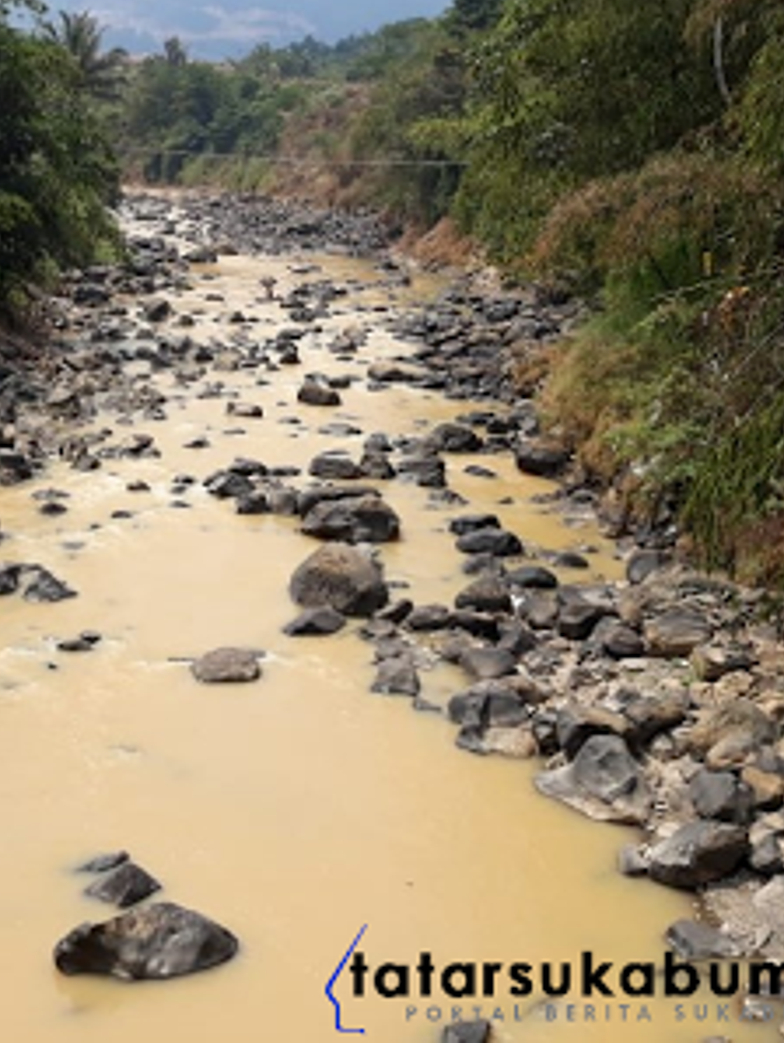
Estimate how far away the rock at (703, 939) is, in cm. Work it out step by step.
Endpoints: (666, 942), (735, 942)
Physical size ≈ 34.4 cm
Size in the image = 735 − 666 = 69 px
Focal length ≈ 1270 px
Depth = focal length × physical size ÷ size in the image = 1270 × 34.4 ÷ 69 = 633.2 cm
